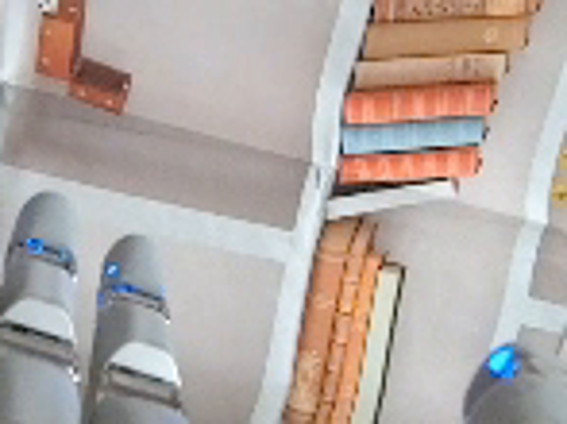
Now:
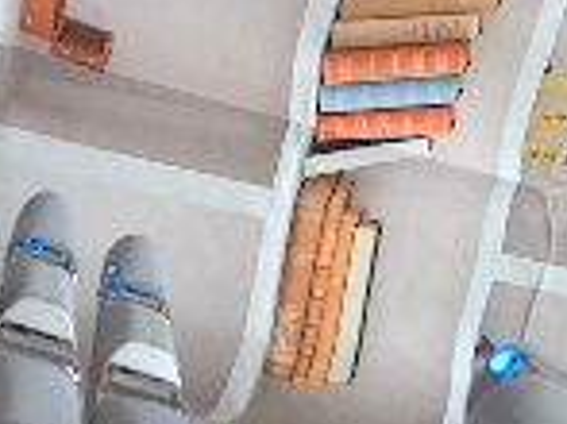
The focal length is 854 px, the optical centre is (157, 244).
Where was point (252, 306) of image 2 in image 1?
[271, 353]
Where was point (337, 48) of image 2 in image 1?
[360, 88]
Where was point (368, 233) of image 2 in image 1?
[391, 276]
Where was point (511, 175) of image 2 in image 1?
[538, 217]
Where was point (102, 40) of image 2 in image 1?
[120, 82]
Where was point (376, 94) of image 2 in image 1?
[399, 135]
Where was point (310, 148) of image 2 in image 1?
[332, 190]
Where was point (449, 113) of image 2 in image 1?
[474, 154]
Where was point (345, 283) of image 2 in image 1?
[367, 328]
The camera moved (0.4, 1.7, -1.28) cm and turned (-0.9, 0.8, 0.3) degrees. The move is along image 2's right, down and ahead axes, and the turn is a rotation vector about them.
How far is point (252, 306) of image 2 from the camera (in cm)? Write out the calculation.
Match in image 1: (271, 353)
Lens distortion: small, but non-square pixels can throw off triangulation
Depth by eye: about 54.5 cm
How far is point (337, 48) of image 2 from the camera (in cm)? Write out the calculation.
Match in image 1: (360, 88)
Lens distortion: small, but non-square pixels can throw off triangulation
Depth by eye: about 54.4 cm
